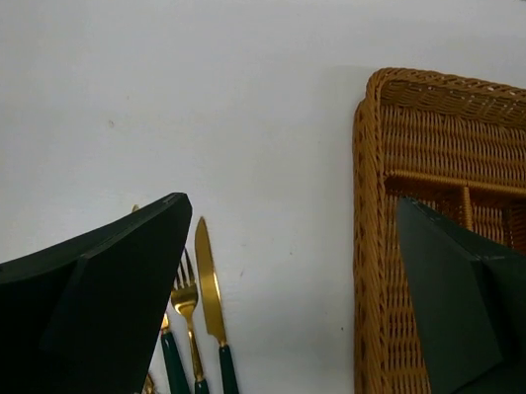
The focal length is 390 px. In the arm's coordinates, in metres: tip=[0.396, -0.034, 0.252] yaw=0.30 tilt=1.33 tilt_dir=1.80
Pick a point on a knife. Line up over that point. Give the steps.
Knife: pixel (212, 305)
Where the gripper would land: (233, 282)
Gap right in the picture ≈ -0.016 m
Gap up in the picture ≈ -0.021 m
Picture right, in the arm's axes = (cos(yaw), sin(yaw)) = (cos(0.30), sin(0.30)) = (0.955, 0.296)
Picture up, in the arm's axes = (-sin(yaw), cos(yaw)) = (-0.296, 0.955)
Move = gap right × picture right + gap up × picture up = -0.016 × (0.955, 0.296) + (-0.021) × (-0.296, 0.955) = (-0.009, -0.025) m
Goal = tip + move = (0.396, -0.034) + (-0.009, -0.025) = (0.387, -0.059) m
Distance to move = √((-0.009)² + (-0.025)²) = 0.027 m
Already lined up (within 0.02 m)? 0.027 ≥ 0.02, so no
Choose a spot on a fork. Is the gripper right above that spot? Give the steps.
Fork: pixel (185, 290)
Where the gripper would land: (233, 282)
Gap right in the picture ≈ -0.041 m
Gap up in the picture ≈ -0.009 m
Picture right, in the arm's axes = (cos(yaw), sin(yaw)) = (cos(0.30), sin(0.30)) = (0.955, 0.296)
Picture up, in the arm's axes = (-sin(yaw), cos(yaw)) = (-0.296, 0.955)
Move = gap right × picture right + gap up × picture up = -0.041 × (0.955, 0.296) + (-0.009) × (-0.296, 0.955) = (-0.036, -0.021) m
Goal = tip + move = (0.396, -0.034) + (-0.036, -0.021) = (0.360, -0.055) m
Distance to move = √((-0.036)² + (-0.021)²) = 0.042 m
Lined up (within 0.02 m)? 0.042 ≥ 0.02, so no
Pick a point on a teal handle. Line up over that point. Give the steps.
Teal handle: pixel (224, 354)
Where the gripper would land: (233, 282)
Gap right in the picture ≈ -0.002 m
Gap up in the picture ≈ -0.060 m
Picture right, in the arm's axes = (cos(yaw), sin(yaw)) = (cos(0.30), sin(0.30)) = (0.955, 0.296)
Picture up, in the arm's axes = (-sin(yaw), cos(yaw)) = (-0.296, 0.955)
Move = gap right × picture right + gap up × picture up = -0.002 × (0.955, 0.296) + (-0.060) × (-0.296, 0.955) = (0.016, -0.058) m
Goal = tip + move = (0.396, -0.034) + (0.016, -0.058) = (0.412, -0.092) m
Distance to move = √(0.016² + (-0.058)²) = 0.060 m
Already lined up (within 0.02 m)? 0.060 ≥ 0.02, so no
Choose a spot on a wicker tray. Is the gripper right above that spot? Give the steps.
Wicker tray: pixel (501, 157)
Where the gripper would land: (233, 282)
Gap right in the picture ≈ 0.314 m
Gap up in the picture ≈ 0.158 m
Picture right, in the arm's axes = (cos(yaw), sin(yaw)) = (cos(0.30), sin(0.30)) = (0.955, 0.296)
Picture up, in the arm's axes = (-sin(yaw), cos(yaw)) = (-0.296, 0.955)
Move = gap right × picture right + gap up × picture up = 0.314 × (0.955, 0.296) + 0.158 × (-0.296, 0.955) = (0.253, 0.244) m
Goal = tip + move = (0.396, -0.034) + (0.253, 0.244) = (0.649, 0.210) m
Distance to move = √(0.253² + 0.244²) = 0.351 m
Lined up (within 0.02 m)? 0.351 ≥ 0.02, so no
